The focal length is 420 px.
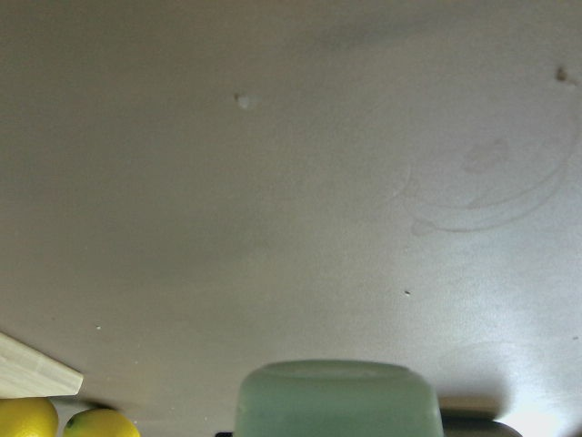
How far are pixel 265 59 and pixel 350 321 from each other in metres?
0.179

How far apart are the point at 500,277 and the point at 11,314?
291 mm

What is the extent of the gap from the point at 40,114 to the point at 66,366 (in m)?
0.273

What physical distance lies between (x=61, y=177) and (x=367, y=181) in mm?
119

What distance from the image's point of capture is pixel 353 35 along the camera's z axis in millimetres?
114

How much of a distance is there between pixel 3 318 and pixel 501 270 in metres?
0.300

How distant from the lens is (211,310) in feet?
0.827

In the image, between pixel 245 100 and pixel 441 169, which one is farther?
pixel 441 169

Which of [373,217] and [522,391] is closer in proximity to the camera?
[373,217]

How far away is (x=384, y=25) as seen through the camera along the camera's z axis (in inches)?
4.41

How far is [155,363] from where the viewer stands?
0.330 m

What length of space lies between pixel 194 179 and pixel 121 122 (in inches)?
1.32

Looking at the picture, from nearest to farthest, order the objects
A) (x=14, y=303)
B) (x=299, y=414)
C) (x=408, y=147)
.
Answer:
(x=299, y=414) → (x=408, y=147) → (x=14, y=303)

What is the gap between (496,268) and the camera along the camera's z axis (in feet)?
0.664

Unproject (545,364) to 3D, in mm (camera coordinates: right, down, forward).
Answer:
(180, 105, 297)

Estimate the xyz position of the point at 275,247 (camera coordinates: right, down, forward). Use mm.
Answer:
(-8, 14, 196)

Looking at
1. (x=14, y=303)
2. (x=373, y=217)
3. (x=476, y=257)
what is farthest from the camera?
(x=14, y=303)

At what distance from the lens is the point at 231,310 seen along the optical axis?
0.251 meters

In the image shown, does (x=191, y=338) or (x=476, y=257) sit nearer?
(x=476, y=257)

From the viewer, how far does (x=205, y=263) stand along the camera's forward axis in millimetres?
210

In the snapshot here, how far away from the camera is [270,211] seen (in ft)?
0.576

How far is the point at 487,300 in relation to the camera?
229mm

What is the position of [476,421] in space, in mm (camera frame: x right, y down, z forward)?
(176, 196, 402)
